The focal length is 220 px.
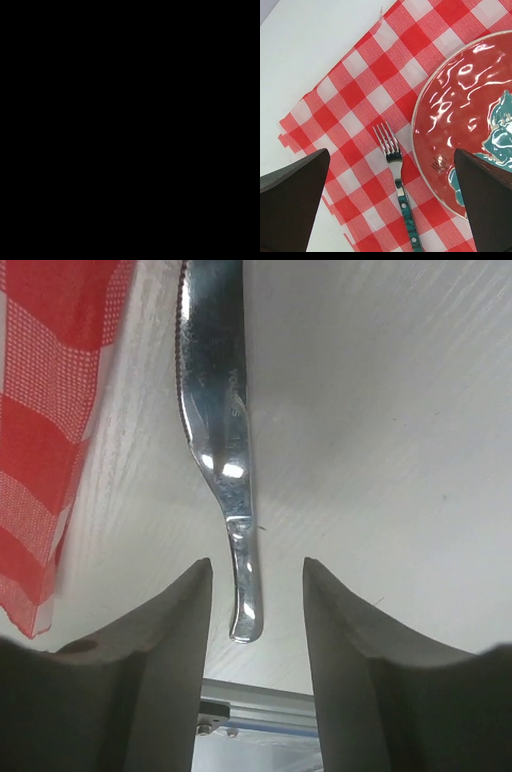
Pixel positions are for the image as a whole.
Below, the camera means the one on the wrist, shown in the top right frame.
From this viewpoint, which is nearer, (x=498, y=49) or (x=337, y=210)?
(x=498, y=49)

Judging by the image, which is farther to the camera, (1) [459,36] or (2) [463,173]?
(1) [459,36]

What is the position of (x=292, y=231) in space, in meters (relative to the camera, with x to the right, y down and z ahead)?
(-0.043, 0.049, 0.099)

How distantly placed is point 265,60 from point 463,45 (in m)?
0.33

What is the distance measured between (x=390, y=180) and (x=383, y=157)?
32 mm

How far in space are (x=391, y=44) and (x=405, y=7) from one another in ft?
0.16

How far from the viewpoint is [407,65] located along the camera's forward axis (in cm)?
28.1

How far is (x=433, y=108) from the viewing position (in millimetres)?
256

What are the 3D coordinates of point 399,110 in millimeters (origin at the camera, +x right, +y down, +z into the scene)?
(18, -20, 285)

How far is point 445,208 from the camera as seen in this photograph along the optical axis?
0.26 m

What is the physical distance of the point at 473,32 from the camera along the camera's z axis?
9.91 inches

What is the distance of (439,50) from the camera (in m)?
0.27

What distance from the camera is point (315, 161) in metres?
0.13

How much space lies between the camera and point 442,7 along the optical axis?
0.867 feet

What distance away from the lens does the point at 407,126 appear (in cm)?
28.1

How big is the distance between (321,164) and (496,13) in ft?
0.83

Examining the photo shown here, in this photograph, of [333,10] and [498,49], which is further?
[333,10]
